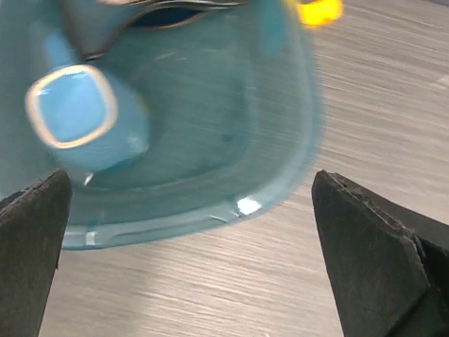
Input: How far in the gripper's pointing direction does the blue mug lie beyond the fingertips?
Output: Roughly 9 cm.
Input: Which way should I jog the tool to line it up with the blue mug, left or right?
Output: Left.
